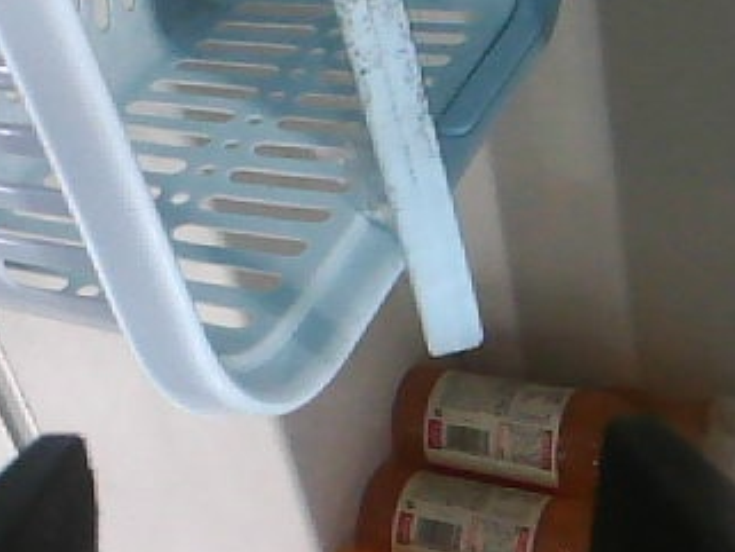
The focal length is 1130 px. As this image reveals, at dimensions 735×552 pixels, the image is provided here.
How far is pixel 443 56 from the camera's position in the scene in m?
0.411

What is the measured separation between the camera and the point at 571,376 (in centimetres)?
75.6

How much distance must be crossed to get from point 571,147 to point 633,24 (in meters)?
0.086

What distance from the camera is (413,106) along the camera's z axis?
217 millimetres

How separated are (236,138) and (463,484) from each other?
324mm

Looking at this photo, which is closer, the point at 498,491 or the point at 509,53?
the point at 509,53

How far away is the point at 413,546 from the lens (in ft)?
2.047

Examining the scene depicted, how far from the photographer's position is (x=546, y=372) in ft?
2.492

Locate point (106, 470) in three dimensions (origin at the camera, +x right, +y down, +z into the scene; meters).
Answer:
(-0.112, 0.084, 0.491)

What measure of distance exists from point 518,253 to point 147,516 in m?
0.303

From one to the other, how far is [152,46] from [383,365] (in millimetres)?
302

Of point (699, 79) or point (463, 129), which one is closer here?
point (463, 129)

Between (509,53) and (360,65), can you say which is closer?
(360,65)

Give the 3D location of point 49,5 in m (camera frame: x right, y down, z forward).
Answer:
(-0.058, -0.049, 0.205)

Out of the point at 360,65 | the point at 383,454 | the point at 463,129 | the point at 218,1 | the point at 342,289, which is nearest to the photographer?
the point at 360,65

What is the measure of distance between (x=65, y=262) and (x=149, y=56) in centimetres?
19.1

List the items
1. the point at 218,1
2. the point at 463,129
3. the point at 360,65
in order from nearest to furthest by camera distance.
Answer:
the point at 360,65
the point at 463,129
the point at 218,1

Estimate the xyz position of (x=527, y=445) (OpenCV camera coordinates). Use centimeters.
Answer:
(8.9, 9.4, 63.7)

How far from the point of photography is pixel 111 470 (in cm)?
49.3

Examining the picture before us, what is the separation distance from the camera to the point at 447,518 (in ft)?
2.046

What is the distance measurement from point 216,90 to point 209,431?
204 mm

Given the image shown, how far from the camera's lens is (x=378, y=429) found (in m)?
0.708

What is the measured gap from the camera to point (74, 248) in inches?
10.37
